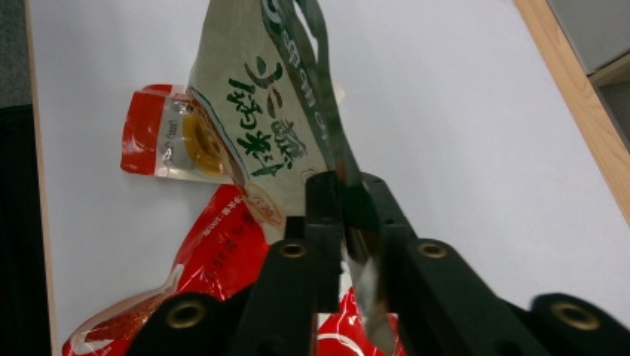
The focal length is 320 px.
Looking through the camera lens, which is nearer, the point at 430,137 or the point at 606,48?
the point at 430,137

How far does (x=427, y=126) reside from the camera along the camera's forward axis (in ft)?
1.010

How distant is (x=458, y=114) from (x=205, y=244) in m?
0.263

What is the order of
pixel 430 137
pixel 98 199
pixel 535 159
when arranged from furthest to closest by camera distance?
pixel 535 159
pixel 430 137
pixel 98 199

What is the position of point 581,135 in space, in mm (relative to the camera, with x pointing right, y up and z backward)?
(291, 46, -348)

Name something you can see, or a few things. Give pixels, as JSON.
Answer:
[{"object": "sachet", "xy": [259, 95]}]

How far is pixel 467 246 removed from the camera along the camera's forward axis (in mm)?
278

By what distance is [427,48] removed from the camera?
1.114ft

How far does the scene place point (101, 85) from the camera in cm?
25.2

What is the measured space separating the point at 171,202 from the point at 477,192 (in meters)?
0.263

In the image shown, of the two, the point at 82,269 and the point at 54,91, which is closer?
the point at 82,269

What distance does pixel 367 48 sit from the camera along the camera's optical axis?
322mm

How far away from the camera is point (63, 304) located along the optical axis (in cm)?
20.3

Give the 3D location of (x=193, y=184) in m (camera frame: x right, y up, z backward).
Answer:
(-0.091, -0.005, -0.244)

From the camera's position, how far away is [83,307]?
0.673 feet

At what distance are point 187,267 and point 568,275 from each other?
1.066 feet

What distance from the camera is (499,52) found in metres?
0.361
